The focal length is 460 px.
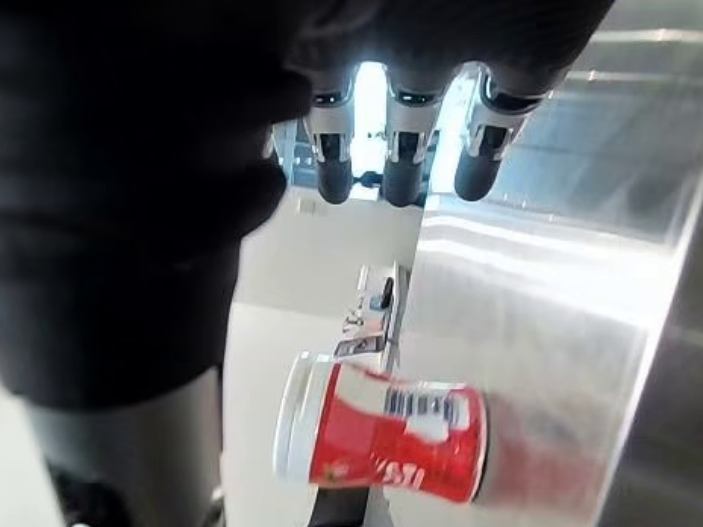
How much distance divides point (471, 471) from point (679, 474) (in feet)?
0.415

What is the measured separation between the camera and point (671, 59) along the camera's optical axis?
0.141 metres

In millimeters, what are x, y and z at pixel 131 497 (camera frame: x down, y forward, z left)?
(35, 66, 33)

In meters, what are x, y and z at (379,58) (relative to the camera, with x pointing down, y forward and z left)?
(-0.039, 0.090, -0.005)

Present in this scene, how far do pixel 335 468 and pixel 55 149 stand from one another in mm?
224

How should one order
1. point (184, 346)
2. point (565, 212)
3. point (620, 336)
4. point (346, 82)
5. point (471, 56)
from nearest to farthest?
point (184, 346)
point (471, 56)
point (346, 82)
point (620, 336)
point (565, 212)

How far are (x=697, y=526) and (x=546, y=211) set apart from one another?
13.7cm

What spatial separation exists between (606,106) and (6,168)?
19.0 cm

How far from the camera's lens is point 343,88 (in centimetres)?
12.2

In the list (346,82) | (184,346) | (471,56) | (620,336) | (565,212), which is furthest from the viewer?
(565,212)

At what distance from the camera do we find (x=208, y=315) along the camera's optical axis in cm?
6.3

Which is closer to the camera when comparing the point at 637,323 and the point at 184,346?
the point at 184,346

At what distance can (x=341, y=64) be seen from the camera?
0.090 meters

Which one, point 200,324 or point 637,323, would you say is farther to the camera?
point 637,323

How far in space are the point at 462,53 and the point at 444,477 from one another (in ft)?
0.711

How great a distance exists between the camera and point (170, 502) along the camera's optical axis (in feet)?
0.228

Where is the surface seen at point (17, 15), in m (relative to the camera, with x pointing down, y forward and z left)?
(-0.021, 0.039, 0.029)

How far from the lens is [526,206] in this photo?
24.8cm

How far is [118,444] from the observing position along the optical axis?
0.204 feet

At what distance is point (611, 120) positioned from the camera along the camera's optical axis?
0.172 m

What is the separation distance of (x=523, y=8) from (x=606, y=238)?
0.115 meters

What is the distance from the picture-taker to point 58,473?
0.209 ft
